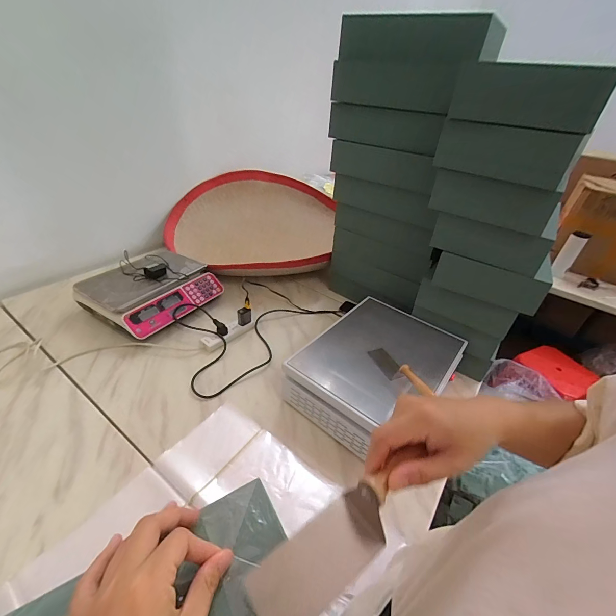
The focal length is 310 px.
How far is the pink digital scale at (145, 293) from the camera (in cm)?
103.1
